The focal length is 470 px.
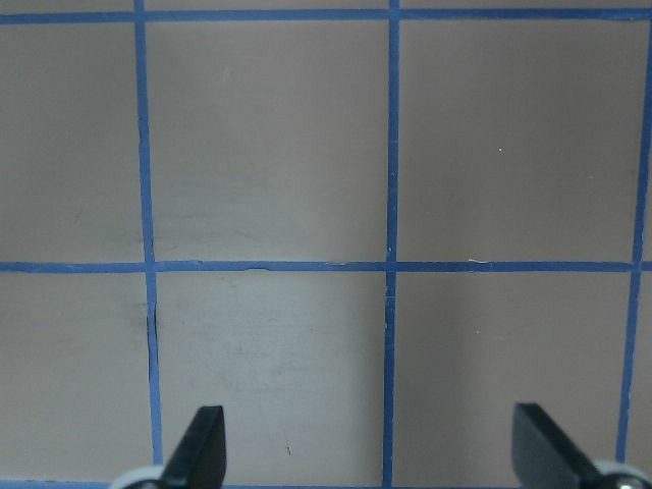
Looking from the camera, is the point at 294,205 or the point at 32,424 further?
the point at 32,424

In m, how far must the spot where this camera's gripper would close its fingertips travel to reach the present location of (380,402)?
0.344

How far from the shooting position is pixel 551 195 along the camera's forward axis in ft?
1.503

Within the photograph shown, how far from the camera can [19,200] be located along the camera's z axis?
0.469 m

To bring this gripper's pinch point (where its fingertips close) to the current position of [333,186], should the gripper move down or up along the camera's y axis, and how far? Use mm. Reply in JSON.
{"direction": "up", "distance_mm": 114}

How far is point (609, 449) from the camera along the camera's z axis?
48.5 cm

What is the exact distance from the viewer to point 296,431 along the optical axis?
0.491m

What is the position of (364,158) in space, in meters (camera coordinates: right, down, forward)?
(0.033, -0.083, 0.458)

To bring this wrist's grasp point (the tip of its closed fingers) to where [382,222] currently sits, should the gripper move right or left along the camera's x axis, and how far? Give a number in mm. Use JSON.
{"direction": "right", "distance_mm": 39}

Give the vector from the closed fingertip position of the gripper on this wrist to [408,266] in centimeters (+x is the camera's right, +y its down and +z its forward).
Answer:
(6.5, -3.6, 30.8)

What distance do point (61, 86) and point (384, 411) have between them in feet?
1.494

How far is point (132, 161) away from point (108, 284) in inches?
5.00

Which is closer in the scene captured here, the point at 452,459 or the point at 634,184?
the point at 634,184

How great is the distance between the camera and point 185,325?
1.575ft

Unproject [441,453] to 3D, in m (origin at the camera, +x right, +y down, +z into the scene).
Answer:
(0.116, 0.219, 0.490)

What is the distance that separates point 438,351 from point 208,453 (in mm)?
383

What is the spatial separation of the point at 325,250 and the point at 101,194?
22.9 centimetres

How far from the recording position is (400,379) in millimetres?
482

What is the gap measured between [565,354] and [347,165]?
290mm

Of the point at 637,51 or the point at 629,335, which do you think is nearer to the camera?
the point at 637,51

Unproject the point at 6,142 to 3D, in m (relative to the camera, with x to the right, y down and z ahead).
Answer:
(-0.320, -0.100, 0.463)

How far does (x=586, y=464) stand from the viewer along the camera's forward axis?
0.365 ft

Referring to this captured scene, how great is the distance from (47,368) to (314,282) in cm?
29.3

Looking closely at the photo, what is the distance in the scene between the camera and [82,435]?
1.627ft

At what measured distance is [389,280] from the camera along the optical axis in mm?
471
